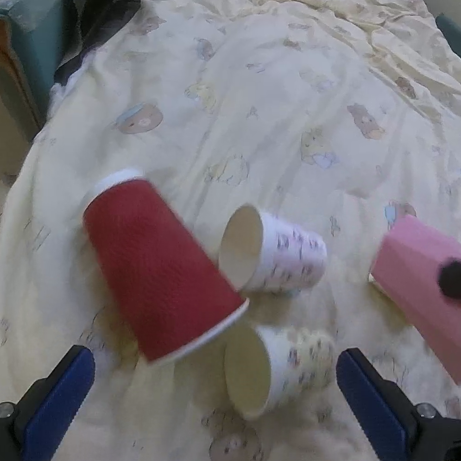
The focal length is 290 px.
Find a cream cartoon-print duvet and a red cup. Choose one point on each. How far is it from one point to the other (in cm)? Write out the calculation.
Cream cartoon-print duvet: pixel (317, 98), depth ≈ 35.5 cm
Red cup: pixel (172, 295), depth ≈ 17.0 cm
Gap across the image ≈ 32.4 cm
Depth gap = 35.5 − 17.0 = 18.5 cm
Straight-line distance = √(gap across the image² + depth gap²) = √(32.4² + 18.5²) = 37.3 cm
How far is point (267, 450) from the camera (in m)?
0.209
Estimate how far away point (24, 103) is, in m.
0.279
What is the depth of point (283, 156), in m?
0.312
